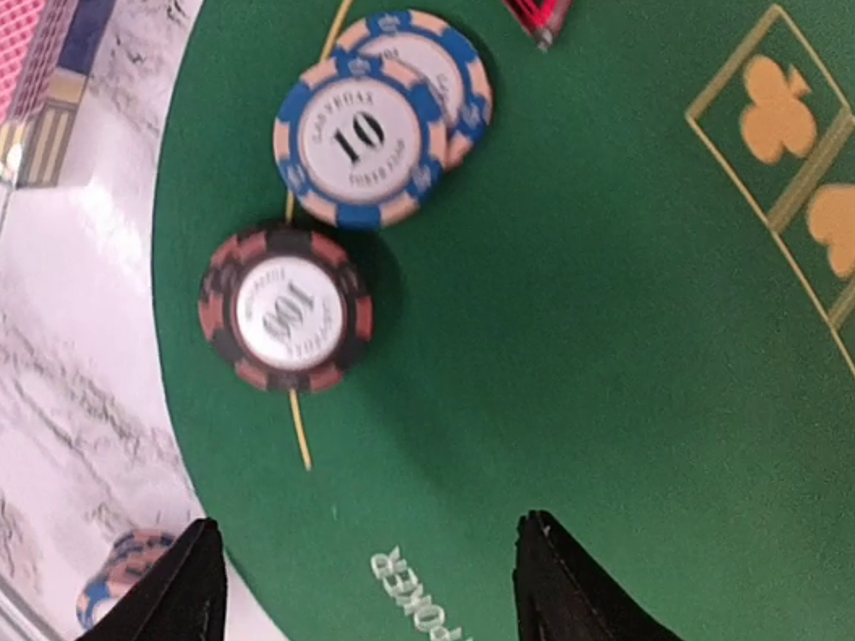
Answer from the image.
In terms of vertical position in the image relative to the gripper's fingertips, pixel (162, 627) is further down.
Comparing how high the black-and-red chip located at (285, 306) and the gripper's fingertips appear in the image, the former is higher.
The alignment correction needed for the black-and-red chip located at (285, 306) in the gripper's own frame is 2.0 cm left and 2.2 cm up.
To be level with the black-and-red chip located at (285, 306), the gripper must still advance 5.2 cm.
